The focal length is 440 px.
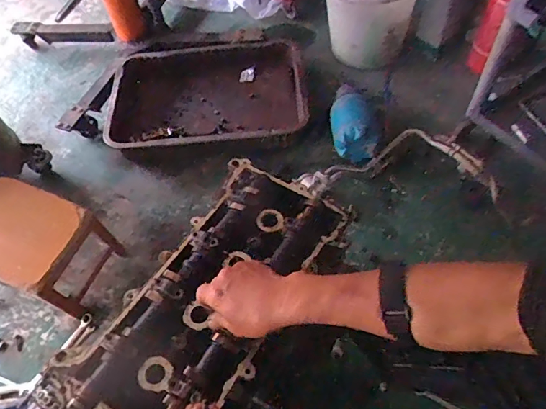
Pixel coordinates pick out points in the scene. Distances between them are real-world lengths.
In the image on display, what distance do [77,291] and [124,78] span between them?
32.29 inches

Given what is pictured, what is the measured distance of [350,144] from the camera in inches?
50.92

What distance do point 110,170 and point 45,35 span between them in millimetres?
676

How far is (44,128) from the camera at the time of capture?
1.558m

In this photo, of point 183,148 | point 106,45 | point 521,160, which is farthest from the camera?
point 106,45

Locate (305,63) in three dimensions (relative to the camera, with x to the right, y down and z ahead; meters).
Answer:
(0.118, -0.509, 1.582)

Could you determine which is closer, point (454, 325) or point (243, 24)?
point (454, 325)

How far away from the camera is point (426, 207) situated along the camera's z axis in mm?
1256

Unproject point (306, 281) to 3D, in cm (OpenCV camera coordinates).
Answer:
(3.5, 8.1, 45.9)

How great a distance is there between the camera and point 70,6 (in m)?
1.868

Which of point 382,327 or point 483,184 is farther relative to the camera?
point 483,184

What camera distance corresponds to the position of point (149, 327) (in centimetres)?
54.7

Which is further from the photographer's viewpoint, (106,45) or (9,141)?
(106,45)

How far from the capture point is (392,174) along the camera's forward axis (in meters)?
1.278

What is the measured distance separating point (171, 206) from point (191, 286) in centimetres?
75.7

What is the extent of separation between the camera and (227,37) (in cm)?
153.0

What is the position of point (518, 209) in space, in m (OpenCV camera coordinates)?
(0.653, 0.012, 1.169)

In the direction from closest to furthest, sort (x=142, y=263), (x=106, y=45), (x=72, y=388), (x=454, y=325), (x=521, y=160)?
(x=454, y=325) < (x=72, y=388) < (x=521, y=160) < (x=142, y=263) < (x=106, y=45)

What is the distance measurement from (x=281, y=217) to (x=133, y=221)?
73.4 centimetres

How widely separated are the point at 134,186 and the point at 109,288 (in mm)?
348

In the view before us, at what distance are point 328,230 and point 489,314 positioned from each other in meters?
0.309

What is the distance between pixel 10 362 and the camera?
3.644ft

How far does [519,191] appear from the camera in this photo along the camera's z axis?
114.9 cm
